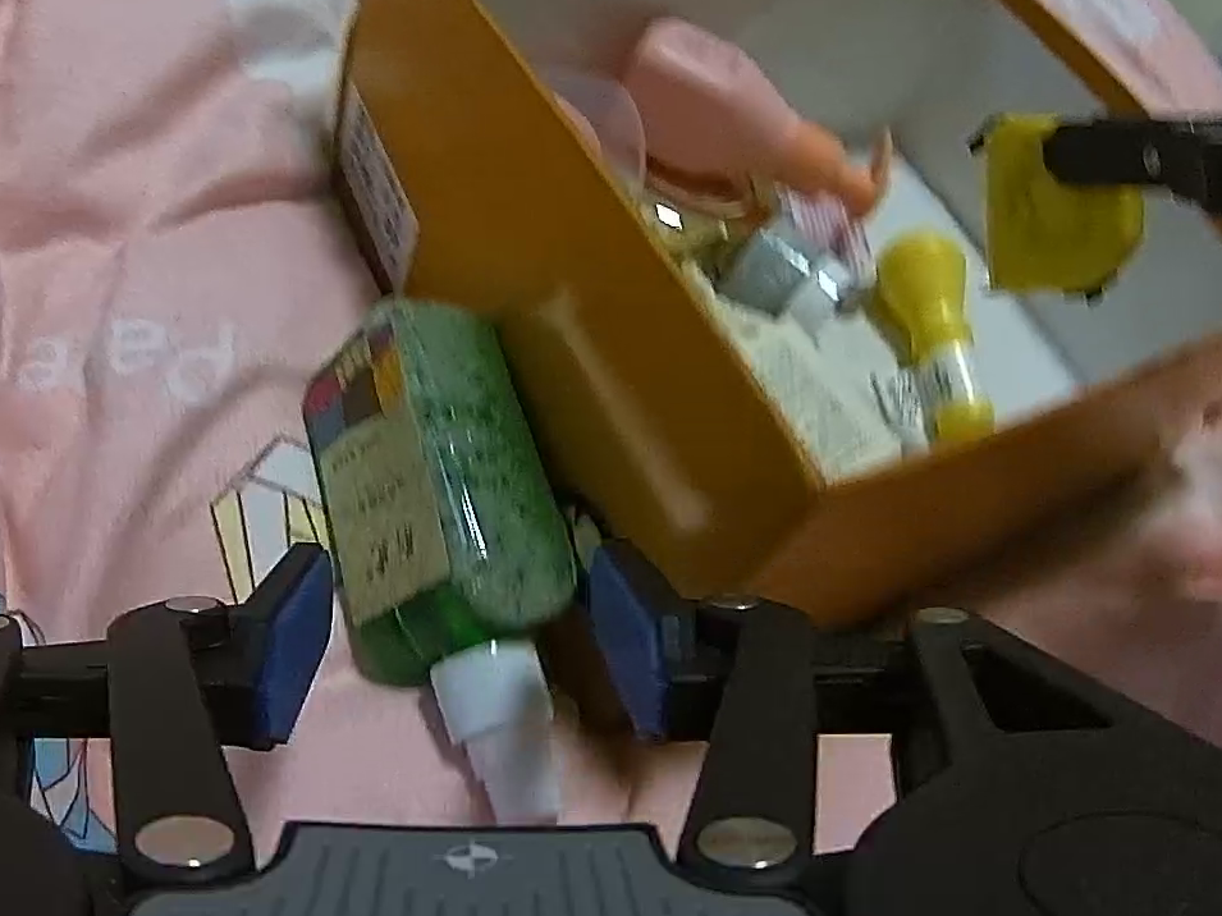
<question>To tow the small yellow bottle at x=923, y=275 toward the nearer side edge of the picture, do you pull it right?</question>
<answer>yes</answer>
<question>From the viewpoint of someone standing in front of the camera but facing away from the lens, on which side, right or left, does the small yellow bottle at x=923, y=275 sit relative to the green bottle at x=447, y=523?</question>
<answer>right</answer>
